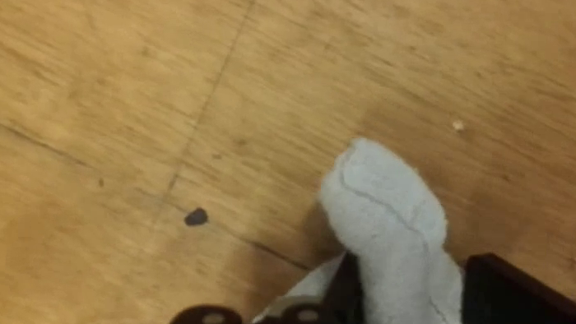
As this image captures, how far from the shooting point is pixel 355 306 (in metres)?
0.147

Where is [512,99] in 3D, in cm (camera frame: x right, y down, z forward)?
(6.2, -1.7, 16.5)

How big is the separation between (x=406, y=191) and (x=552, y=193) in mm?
42

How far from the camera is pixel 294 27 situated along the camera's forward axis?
16.8cm

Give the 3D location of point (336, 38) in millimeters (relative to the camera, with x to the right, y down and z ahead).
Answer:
(14, -34, 168)

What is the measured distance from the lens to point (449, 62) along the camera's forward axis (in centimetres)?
16.6

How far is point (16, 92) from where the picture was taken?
17.4 cm

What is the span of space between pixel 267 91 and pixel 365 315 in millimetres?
67

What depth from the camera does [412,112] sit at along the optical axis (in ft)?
0.548

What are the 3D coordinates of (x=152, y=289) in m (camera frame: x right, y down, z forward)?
(-0.039, 0.037, 0.173)

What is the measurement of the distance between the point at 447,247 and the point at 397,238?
1.9cm

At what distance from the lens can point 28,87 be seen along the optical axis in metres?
0.173

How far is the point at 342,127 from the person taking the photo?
0.552 ft

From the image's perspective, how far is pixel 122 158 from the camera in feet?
0.566

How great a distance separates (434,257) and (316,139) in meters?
0.046

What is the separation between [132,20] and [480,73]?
97mm

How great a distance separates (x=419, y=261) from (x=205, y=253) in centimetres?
6.0

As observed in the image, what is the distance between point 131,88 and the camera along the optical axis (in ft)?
0.563
